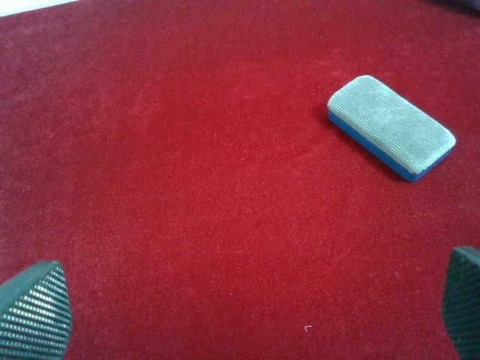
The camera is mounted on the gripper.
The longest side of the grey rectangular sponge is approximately 113 millimeters.
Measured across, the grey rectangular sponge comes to 56 millimeters.
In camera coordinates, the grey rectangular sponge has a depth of 407 millimeters.
